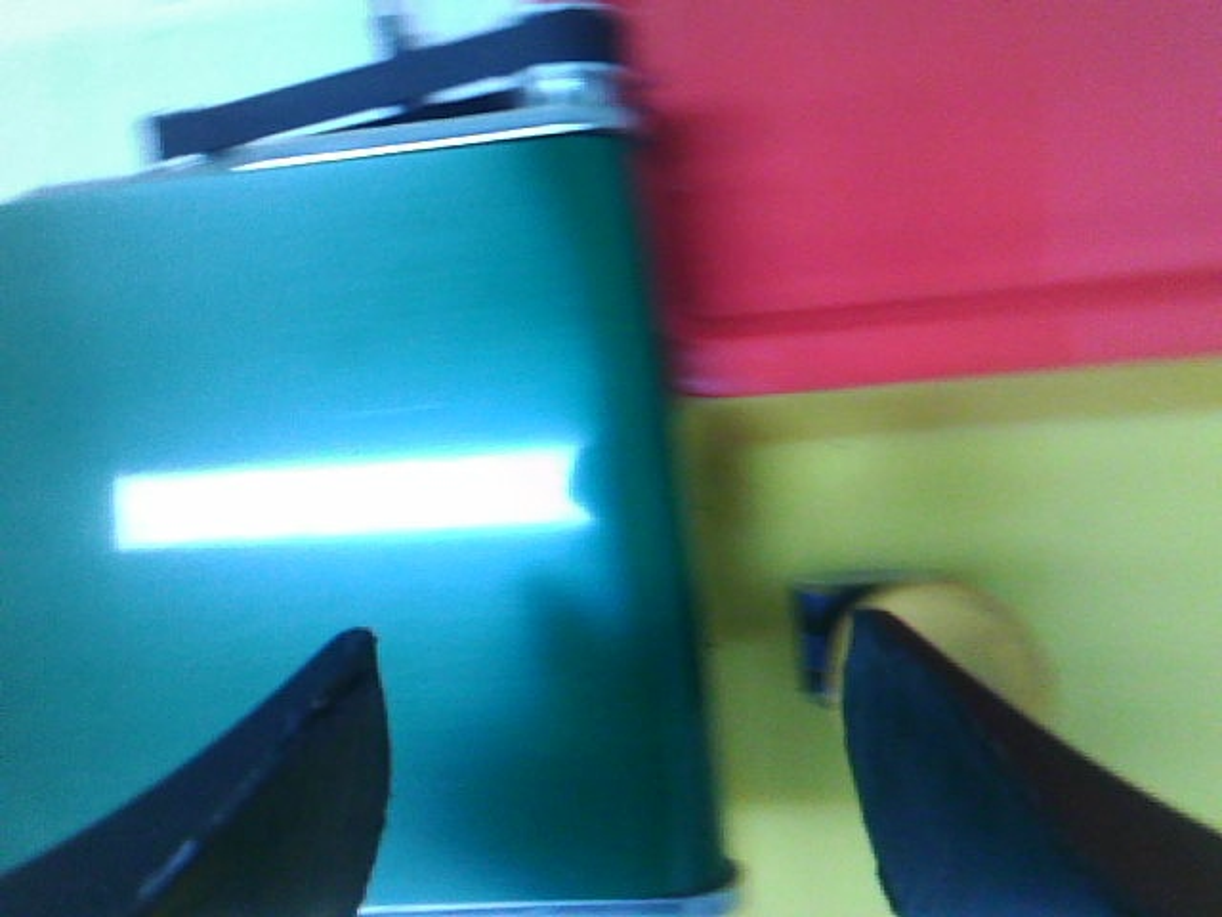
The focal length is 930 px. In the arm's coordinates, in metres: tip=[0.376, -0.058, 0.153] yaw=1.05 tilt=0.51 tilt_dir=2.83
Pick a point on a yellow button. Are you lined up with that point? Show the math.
Yellow button: at (967, 618)
Going straight down, the gripper lands at: (661, 647)
Error right in the picture ≈ 0.056 m
Error up in the picture ≈ 0.005 m
Picture right, in the arm's axes = (cos(yaw), sin(yaw)) = (cos(1.05), sin(1.05)) = (0.498, 0.867)
Picture up, in the arm's axes = (-sin(yaw), cos(yaw)) = (-0.867, 0.498)
Move = error right × picture right + error up × picture up = 0.056 × (0.498, 0.867) + 0.005 × (-0.867, 0.498) = (0.024, 0.051) m
Target = tip + move = (0.376, -0.058) + (0.024, 0.051) = (0.400, -0.007) m
Distance to move = √(0.024² + 0.051²) = 0.056 m
Lined up (within 0.02 m)? 0.056 ≥ 0.02, so no
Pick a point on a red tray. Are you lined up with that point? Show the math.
Red tray: at (919, 170)
Going straight down, the gripper lands at: (661, 647)
Error right in the picture ≈ 0.070 m
Error up in the picture ≈ 0.120 m
Picture right, in the arm's axes = (cos(yaw), sin(yaw)) = (cos(1.05), sin(1.05)) = (0.498, 0.867)
Picture up, in the arm's axes = (-sin(yaw), cos(yaw)) = (-0.867, 0.498)
Move = error right × picture right + error up × picture up = 0.070 × (0.498, 0.867) + 0.120 × (-0.867, 0.498) = (-0.069, 0.120) m
Target = tip + move = (0.376, -0.058) + (-0.069, 0.120) = (0.307, 0.062) m
Distance to move = √((-0.069)² + 0.120²) = 0.138 m
Lined up (within 0.02 m)? 0.138 ≥ 0.02, so no
